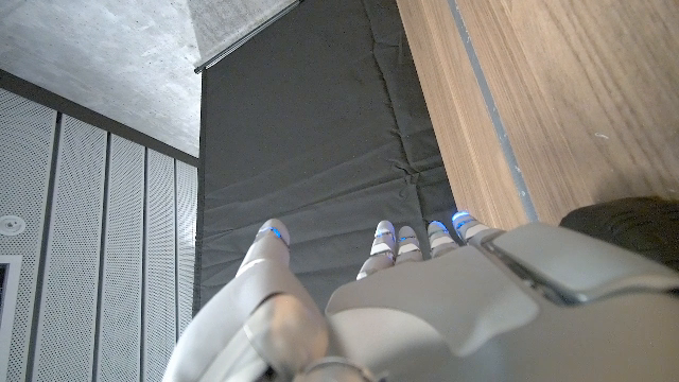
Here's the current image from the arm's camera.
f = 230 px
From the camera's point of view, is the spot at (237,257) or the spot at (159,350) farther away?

the spot at (159,350)

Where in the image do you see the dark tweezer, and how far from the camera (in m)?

no dark tweezer in view

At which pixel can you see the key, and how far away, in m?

no key visible

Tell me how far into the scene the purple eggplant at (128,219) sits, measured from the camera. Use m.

can't see any purple eggplant

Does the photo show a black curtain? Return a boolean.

true

